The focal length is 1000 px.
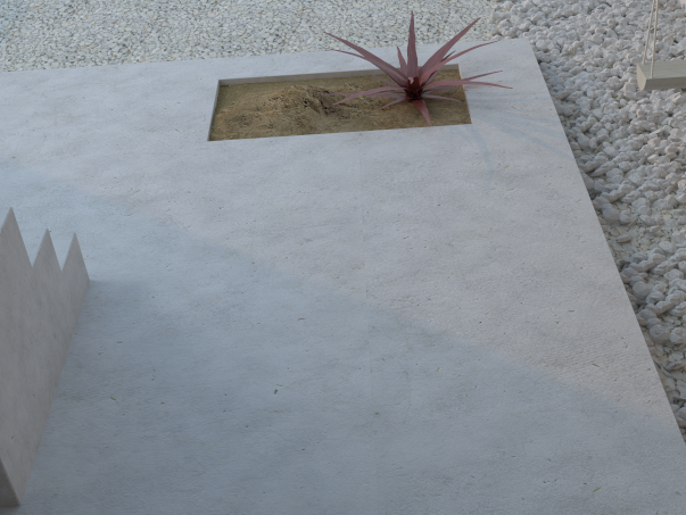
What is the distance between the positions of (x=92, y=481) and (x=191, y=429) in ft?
0.92

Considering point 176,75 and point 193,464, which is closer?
point 193,464

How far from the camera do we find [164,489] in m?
2.45

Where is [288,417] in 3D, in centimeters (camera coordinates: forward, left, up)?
(262, 14, -42)

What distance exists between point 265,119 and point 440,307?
4.54 ft

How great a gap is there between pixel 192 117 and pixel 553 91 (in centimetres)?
150

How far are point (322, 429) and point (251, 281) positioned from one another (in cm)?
71

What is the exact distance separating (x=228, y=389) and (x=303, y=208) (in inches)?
36.4

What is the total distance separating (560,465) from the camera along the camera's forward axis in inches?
94.6

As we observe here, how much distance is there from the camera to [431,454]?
2.47m

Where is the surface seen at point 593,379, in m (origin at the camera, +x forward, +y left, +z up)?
(2.65, -0.67, -0.33)

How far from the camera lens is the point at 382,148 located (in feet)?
12.4

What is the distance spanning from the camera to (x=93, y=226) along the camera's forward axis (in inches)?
137

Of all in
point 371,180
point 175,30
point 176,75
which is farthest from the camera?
point 175,30

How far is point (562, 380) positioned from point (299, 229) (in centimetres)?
111

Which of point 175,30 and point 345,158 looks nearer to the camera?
point 345,158

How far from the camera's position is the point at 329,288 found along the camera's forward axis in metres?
3.08

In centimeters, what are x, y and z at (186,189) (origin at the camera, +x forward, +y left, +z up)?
(364, 56, 24)

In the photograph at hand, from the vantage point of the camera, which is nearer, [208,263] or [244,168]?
[208,263]

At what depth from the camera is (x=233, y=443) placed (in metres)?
2.56

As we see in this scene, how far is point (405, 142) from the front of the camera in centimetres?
380

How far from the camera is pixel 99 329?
9.85 feet

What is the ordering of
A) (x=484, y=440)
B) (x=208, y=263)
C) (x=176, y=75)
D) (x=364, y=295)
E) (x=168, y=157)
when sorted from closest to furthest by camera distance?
1. (x=484, y=440)
2. (x=364, y=295)
3. (x=208, y=263)
4. (x=168, y=157)
5. (x=176, y=75)
